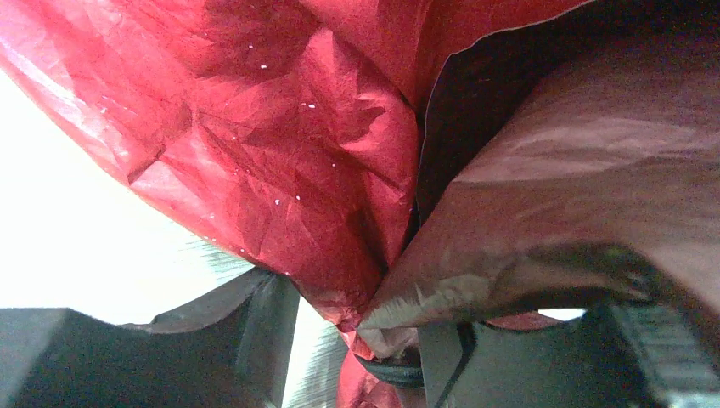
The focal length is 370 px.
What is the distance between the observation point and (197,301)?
8.6 centimetres

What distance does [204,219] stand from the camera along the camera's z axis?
8.8 centimetres

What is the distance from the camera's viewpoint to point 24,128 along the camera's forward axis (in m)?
0.10

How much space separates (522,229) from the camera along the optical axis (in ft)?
0.20

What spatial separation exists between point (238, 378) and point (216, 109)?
0.193ft

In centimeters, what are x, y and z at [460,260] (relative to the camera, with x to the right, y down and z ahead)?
(2.0, 1.1, 7.2)

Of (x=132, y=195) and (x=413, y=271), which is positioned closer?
(x=413, y=271)

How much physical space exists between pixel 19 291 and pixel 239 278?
75mm

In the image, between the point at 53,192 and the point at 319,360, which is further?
the point at 319,360

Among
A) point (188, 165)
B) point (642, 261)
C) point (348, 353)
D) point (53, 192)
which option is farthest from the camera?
point (348, 353)

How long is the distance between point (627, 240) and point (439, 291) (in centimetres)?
3.9

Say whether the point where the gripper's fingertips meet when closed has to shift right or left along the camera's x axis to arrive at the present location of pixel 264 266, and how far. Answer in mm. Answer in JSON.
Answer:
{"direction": "left", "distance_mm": 24}

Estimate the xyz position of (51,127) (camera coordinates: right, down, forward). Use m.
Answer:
(-0.088, -0.022, 0.103)

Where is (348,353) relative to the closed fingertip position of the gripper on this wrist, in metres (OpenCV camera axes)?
(-0.003, 0.052, 0.025)

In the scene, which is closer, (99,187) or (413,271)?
(413,271)

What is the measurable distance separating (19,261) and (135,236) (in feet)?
0.10

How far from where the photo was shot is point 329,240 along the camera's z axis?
105 mm

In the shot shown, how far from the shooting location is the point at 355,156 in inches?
3.96

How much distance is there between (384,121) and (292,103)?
24 millimetres

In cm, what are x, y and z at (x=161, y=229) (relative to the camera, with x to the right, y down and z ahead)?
(-6.8, 0.8, 12.6)

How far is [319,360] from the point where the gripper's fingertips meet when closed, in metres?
0.06

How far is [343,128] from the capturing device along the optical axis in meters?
0.10

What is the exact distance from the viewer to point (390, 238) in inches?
4.49

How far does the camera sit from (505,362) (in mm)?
53

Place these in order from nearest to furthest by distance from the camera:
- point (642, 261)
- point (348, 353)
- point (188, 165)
point (642, 261) → point (188, 165) → point (348, 353)

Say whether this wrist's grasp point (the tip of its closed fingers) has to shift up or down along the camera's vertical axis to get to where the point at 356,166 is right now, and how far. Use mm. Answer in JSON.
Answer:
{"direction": "up", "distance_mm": 29}
